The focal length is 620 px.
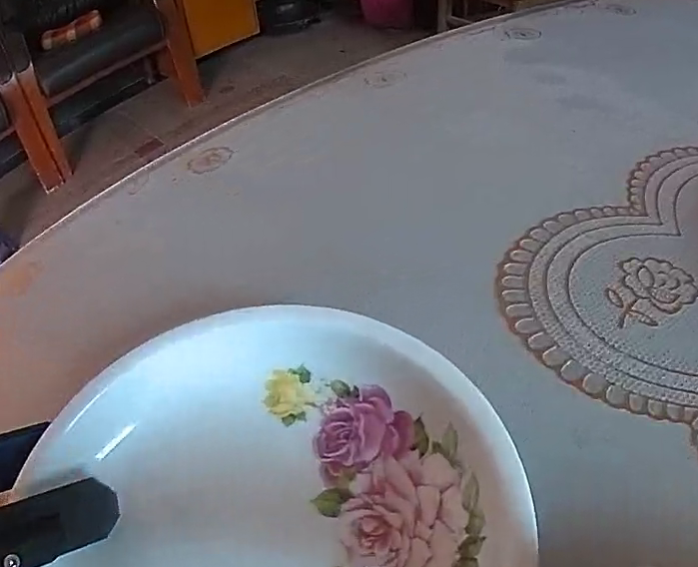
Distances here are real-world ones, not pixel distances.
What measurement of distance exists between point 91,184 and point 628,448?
7.618 feet

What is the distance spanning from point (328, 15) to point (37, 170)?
5.110 feet

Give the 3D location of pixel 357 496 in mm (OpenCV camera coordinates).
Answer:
(1, 58, 163)

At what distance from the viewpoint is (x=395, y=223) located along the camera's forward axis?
0.855ft

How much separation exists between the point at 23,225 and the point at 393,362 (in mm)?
2307

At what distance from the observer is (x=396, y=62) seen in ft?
1.293

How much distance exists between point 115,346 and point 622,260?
0.672 ft

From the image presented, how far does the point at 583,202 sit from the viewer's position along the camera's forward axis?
10.06 inches

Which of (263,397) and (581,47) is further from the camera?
(581,47)

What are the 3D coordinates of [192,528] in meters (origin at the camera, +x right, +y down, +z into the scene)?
(-0.049, 0.068, 0.167)

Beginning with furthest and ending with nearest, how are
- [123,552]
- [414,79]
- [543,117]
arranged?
[414,79] → [543,117] → [123,552]

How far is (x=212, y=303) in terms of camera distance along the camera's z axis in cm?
24.4

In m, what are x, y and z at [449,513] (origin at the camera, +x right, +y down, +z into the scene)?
(0.025, 0.060, 0.150)

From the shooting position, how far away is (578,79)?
0.350 metres

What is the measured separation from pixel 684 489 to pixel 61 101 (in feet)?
9.028

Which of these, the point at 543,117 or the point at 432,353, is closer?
the point at 432,353

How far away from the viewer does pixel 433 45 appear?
1.354 feet

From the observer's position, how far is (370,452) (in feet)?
0.561

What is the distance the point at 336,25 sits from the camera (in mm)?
2841

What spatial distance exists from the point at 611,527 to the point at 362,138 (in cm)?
23.4

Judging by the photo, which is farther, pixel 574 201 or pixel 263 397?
pixel 574 201

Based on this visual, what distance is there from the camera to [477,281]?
0.227 metres

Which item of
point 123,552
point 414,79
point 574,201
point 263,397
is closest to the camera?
point 123,552
